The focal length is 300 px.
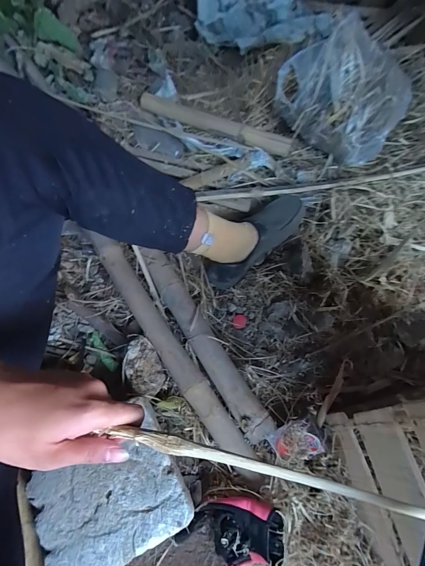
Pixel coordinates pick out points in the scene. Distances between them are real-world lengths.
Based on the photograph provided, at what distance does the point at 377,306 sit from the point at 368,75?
509 mm

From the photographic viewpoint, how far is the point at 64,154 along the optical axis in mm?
364

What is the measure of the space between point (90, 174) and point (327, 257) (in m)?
0.547

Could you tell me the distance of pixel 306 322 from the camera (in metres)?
0.636

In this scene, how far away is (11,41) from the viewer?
2.756ft

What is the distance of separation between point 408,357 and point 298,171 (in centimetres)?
51.3

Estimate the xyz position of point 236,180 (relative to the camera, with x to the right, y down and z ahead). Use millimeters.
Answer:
(57, -247, 771)

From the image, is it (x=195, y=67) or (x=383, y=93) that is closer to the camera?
(x=383, y=93)

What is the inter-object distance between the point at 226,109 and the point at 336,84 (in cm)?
30.6

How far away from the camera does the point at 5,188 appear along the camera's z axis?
0.317 metres

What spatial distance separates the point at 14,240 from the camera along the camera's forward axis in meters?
0.324

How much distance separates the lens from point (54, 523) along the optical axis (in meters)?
0.363

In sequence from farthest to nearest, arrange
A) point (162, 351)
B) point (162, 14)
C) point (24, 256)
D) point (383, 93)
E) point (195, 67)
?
point (162, 14) > point (195, 67) > point (383, 93) > point (162, 351) > point (24, 256)

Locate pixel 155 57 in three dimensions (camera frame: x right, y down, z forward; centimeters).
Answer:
(-17.5, -67.6, 98.9)

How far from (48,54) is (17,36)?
0.072 meters

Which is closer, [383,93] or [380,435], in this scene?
[380,435]

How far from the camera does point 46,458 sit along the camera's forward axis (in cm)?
21.2

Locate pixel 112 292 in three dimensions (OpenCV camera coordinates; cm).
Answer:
(-21.6, 2.5, 64.2)

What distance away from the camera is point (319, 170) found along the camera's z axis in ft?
2.555

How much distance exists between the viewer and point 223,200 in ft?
2.342

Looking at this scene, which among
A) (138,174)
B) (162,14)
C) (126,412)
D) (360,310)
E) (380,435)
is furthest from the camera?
(162,14)

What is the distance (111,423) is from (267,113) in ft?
2.920

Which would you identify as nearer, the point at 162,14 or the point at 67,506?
the point at 67,506
